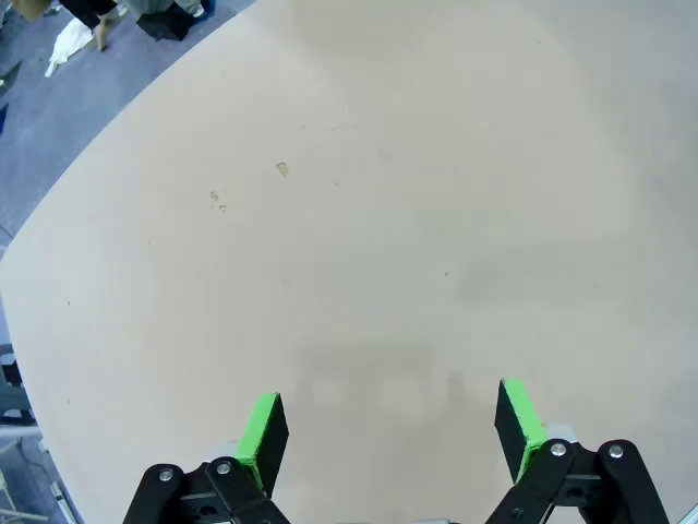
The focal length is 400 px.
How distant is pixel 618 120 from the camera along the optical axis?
228 mm

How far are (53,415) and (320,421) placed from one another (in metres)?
0.289

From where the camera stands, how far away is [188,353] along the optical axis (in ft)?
0.895

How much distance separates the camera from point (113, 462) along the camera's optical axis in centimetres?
27.5

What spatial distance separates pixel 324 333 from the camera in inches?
9.94

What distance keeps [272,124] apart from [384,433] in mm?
237

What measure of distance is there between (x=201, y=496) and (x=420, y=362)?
0.565 ft

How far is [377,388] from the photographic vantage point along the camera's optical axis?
0.239 meters

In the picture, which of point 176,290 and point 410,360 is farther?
point 176,290

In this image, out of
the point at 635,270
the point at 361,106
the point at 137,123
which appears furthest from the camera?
the point at 137,123

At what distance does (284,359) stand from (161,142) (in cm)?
21.9

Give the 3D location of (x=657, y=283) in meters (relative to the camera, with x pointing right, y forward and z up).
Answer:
(0.208, 0.206, -0.011)

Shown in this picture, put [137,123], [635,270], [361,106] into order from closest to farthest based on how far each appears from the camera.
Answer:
[635,270] → [361,106] → [137,123]

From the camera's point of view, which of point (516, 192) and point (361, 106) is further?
point (361, 106)

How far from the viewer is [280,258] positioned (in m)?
0.268

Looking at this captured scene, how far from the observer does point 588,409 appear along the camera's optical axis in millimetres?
205

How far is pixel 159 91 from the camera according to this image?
32.6cm

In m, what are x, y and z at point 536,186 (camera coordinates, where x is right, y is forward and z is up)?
(0.125, 0.236, 0.053)

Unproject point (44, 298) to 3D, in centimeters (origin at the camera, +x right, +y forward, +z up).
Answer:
(-31.4, 32.2, -3.3)

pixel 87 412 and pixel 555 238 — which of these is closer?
pixel 555 238

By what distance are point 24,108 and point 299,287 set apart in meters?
2.827

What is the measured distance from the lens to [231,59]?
1.023 feet

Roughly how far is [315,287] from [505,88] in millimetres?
198
